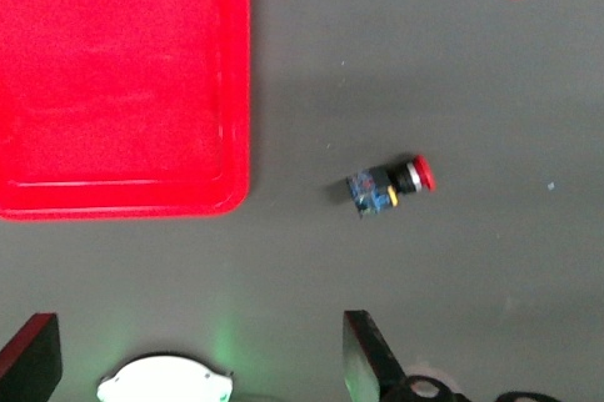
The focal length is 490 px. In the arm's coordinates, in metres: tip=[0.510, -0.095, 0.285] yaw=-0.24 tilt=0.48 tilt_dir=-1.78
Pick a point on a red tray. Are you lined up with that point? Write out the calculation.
Red tray: pixel (81, 43)
Where the gripper would land: (214, 49)
Error right in the picture ≈ -0.111 m
Error up in the picture ≈ 0.008 m
Picture right, in the arm's axes = (cos(yaw), sin(yaw)) = (cos(-0.24), sin(-0.24)) = (0.971, -0.238)
Picture up, in the arm's axes = (-sin(yaw), cos(yaw)) = (0.238, 0.971)
Move = error right · picture right + error up · picture up = -0.111 · (0.971, -0.238) + 0.008 · (0.238, 0.971) = (-0.106, 0.034) m
New position = tip + move = (0.510, -0.095) + (-0.106, 0.034) = (0.404, -0.061) m
Length of the move = √((-0.106)² + 0.034²) = 0.111 m
Lined up (within 0.02 m)? 0.111 ≥ 0.02, so no
